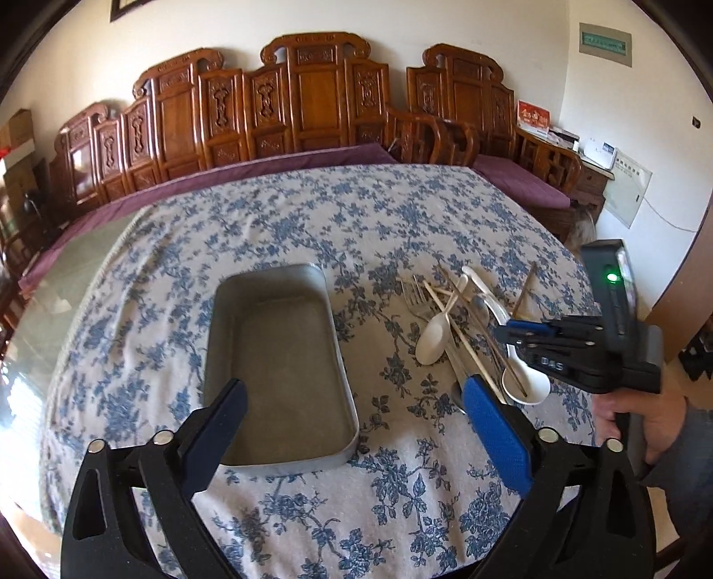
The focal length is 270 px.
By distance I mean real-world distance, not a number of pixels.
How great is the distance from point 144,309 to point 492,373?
1.545 feet

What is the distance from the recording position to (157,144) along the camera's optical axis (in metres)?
0.92

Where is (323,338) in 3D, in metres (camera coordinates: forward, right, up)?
(0.295, -0.036, -0.038)

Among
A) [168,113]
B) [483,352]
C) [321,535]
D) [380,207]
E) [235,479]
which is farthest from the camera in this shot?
[168,113]

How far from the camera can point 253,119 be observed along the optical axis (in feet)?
3.29

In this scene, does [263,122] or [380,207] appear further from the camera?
[263,122]

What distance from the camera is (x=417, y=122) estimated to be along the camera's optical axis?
0.82m

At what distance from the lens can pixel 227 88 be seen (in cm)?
88.2

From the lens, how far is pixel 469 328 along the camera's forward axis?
31.0 centimetres

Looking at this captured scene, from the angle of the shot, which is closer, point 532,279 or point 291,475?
point 291,475

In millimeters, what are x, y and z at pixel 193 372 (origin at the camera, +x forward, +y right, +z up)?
(258, -180, -77)

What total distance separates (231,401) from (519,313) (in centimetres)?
35.6

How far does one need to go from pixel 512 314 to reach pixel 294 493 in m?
0.32

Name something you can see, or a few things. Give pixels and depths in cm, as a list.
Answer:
- shallow grey metal tray [250,356]: 27.6 cm
- blue-flowered white tablecloth [312,214]: 48.5 cm

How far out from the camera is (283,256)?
1.301ft

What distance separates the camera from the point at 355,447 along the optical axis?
19.5 cm

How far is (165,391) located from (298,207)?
40.1 cm

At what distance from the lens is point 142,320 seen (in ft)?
1.00
